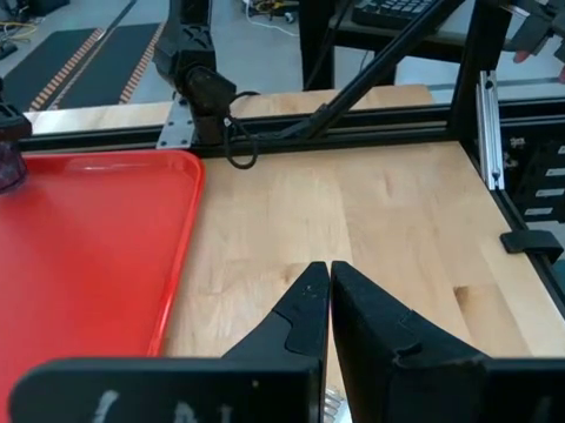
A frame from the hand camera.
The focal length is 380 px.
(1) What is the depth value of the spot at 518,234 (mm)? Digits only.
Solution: 412
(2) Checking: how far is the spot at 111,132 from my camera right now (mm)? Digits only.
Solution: 616
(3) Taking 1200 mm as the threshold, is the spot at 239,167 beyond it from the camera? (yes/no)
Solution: no
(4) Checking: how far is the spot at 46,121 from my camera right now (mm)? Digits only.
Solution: 680
